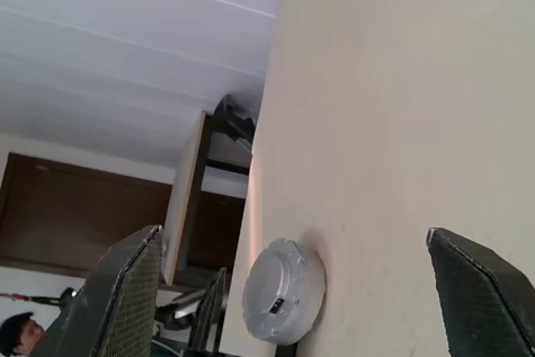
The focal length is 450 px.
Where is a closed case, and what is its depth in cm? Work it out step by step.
Position in the image: (283, 289)
Edge pixels: (268, 341), (300, 244)
Size in pixels = sqrt((300 - 268)**2 + (341 - 244)**2) = 102 px
Real size ~ 9.7 cm
Depth = focal length * real size / size in pixels = 450 * 9.7 / 102 = 42.8 cm
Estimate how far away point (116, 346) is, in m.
0.074
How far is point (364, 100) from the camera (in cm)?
43.0
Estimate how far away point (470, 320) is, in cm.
8.5
